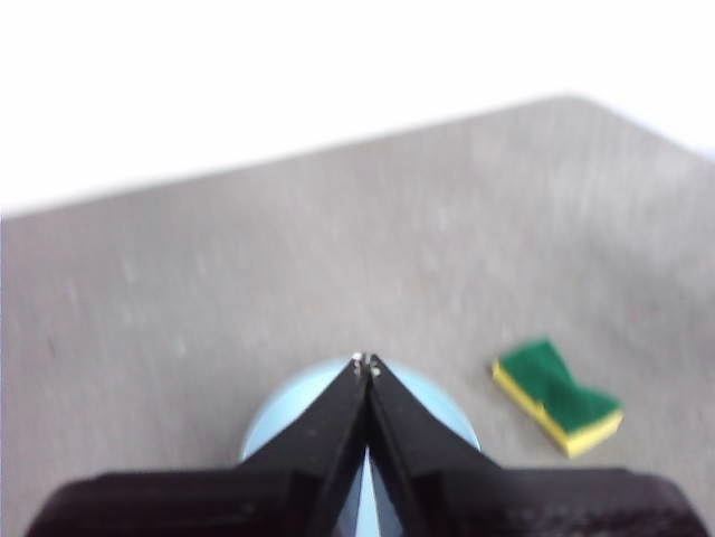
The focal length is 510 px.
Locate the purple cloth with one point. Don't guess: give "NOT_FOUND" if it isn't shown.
NOT_FOUND
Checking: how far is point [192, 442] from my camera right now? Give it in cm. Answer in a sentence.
Seen from the camera, point [192, 442] lies at a depth of 44.4 centimeters.
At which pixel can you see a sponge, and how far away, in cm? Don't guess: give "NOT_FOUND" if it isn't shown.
[554, 394], 46.8 centimeters
